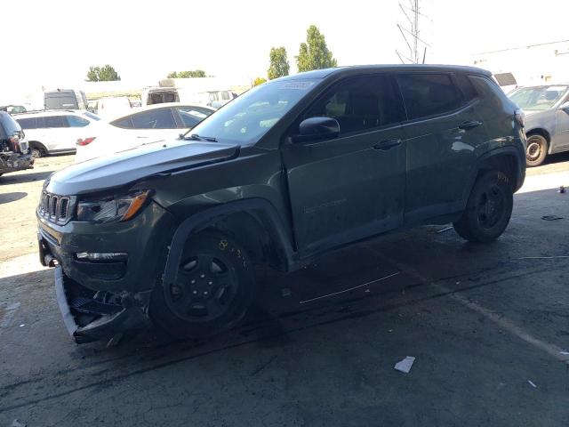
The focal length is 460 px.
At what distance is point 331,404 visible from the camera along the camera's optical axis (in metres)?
2.72

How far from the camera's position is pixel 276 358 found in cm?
323

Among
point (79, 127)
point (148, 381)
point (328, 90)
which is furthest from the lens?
point (79, 127)

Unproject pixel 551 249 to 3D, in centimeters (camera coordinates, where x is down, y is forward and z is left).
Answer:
(38, 493, -284)

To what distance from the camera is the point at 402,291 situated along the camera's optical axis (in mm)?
4156

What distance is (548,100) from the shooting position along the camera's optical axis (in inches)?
392

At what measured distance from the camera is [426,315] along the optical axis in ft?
12.1

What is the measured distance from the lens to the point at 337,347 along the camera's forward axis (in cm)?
332

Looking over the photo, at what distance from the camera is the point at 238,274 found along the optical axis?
11.3 ft

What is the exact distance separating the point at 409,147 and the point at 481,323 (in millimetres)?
1588

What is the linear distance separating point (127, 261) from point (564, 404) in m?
2.71

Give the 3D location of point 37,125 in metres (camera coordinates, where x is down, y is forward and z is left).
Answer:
(-3.06, 16.22, 8.61)

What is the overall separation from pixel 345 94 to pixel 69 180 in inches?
90.4

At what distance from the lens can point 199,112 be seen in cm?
966

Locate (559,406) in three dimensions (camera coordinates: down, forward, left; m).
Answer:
(1.07, 2.60, -1.54)

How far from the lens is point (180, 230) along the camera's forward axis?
3.05 m

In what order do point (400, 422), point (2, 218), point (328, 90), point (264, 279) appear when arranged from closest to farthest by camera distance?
point (400, 422) < point (328, 90) < point (264, 279) < point (2, 218)

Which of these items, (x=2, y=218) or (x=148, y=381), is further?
(x=2, y=218)

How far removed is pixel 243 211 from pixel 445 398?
1760 millimetres

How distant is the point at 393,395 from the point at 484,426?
510 mm

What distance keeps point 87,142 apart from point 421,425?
845 centimetres

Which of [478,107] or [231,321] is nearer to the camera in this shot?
[231,321]
